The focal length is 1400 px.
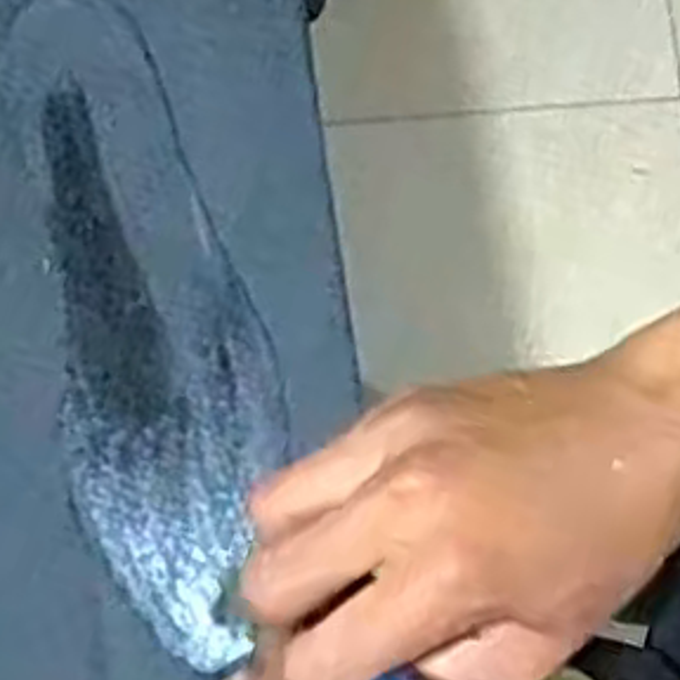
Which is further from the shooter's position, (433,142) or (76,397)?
(433,142)

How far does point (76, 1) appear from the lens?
535 mm

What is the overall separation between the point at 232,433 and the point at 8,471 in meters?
0.079

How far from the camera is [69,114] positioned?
529mm

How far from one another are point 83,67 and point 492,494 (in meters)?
0.257

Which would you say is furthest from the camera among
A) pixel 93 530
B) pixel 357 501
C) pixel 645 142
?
pixel 645 142

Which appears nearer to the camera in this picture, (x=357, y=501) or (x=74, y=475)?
(x=357, y=501)

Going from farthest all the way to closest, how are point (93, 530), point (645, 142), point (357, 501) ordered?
point (645, 142) > point (93, 530) > point (357, 501)

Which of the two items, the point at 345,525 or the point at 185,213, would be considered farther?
the point at 185,213

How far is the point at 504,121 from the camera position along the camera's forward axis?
1.495 m

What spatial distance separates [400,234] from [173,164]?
142.2cm

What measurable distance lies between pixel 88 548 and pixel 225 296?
10.3 cm

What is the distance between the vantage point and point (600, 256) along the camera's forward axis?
4.890ft

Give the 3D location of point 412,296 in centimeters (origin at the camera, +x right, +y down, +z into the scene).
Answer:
(10.1, -6.2, 197.5)

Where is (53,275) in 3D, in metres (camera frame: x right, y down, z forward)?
(-0.106, -0.024, 0.514)

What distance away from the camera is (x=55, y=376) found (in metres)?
0.502

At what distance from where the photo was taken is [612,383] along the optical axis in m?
0.405

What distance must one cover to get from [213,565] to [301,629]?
118 mm

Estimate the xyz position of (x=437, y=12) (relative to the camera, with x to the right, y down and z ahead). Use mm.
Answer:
(108, -358, 1514)

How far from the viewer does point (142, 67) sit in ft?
1.754

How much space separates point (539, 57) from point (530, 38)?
0.077ft

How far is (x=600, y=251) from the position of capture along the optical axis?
1.490 meters

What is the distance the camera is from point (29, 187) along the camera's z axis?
0.522 meters
